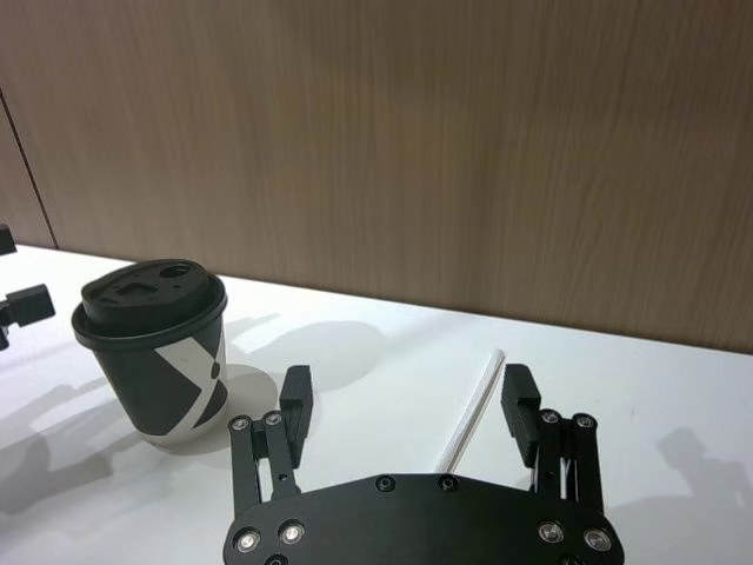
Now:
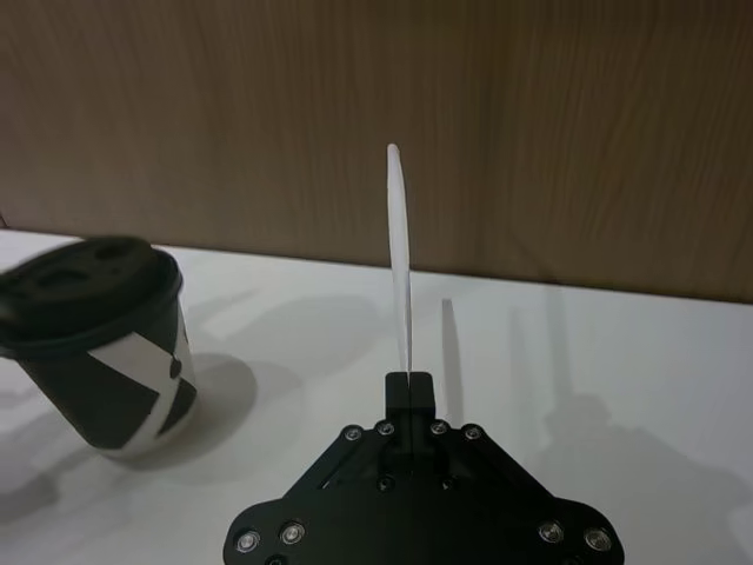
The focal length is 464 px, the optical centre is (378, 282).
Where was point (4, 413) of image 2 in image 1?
[65, 404]
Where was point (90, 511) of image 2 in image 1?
[137, 484]
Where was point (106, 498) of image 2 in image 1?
[150, 475]
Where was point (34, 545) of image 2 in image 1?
[93, 506]
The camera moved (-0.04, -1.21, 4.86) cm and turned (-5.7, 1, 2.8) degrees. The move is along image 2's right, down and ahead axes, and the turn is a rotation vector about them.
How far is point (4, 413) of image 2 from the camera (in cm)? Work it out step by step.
Same point in image 1: (65, 404)
Lens distortion: small
Corrected for the turn = (65, 404) rotated by (5.7, -1, -2.8) degrees = (65, 372)
Shift in x = 65 - 4 = 61 px
Pixels from centre = 65 - 378 = -313 px
Depth = (focal length * move right - pixels from centre * move ahead) / shift = (464 * (-0.04) - (-313) * 4.86) / 61 = (-18.56 - (-1521.18)) / 61 = 1502.62 / 61 = 24.6 cm
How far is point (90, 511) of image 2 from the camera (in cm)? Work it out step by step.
Same point in image 1: (137, 484)
Lens distortion: small
Corrected for the turn = (137, 484) rotated by (5.7, -1, -2.8) degrees = (145, 444)
Shift in y = 444 - 511 = -67 px
Pixels from centre = 444 - 282 = 162 px
Depth = (focal length * move down - pixels from centre * move ahead) / shift = (464 * (-1.21) - 162 * 4.86) / (-67) = (-561.44 - 787.32) / (-67) = -1348.76 / (-67) = 20.1 cm
